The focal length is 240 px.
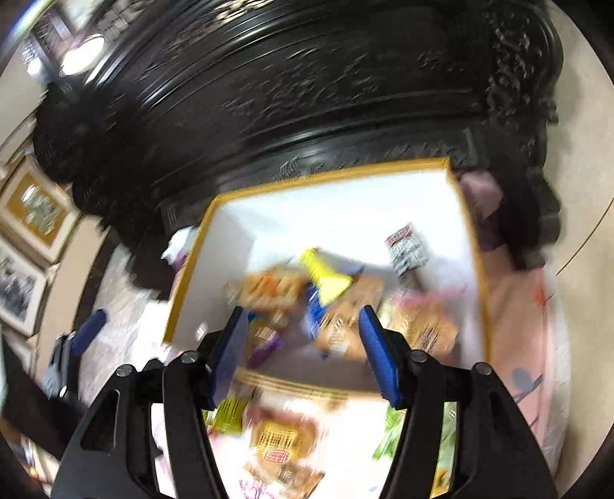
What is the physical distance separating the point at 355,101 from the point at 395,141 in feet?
0.27

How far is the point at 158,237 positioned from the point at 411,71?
53.2 cm

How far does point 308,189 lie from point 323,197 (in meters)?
0.02

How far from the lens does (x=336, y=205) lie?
0.31 meters

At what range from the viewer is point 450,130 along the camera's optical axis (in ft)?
0.86

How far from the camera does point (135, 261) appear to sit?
0.37 m

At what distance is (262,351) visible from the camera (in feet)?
0.94

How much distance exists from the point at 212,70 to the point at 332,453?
0.51 meters

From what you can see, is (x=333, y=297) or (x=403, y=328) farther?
(x=333, y=297)

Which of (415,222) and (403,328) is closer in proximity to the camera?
(403,328)

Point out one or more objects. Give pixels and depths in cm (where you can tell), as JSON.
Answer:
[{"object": "long yellow snack stick wrapper", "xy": [326, 276], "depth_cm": 27.0}, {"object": "box", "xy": [192, 284], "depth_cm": 27.5}, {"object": "green packet", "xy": [392, 430], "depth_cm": 19.5}, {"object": "red label", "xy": [276, 456]}]

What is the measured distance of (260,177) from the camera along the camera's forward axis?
37.1 cm

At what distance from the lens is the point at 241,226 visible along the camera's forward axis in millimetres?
377

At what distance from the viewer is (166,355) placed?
0.36 m

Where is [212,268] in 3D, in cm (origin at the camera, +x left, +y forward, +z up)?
(13.0, 31.1, -2.4)

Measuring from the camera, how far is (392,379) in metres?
0.07

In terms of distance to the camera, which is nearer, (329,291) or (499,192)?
(329,291)

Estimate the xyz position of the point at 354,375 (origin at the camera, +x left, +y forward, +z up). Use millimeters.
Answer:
(-57, 245, -146)
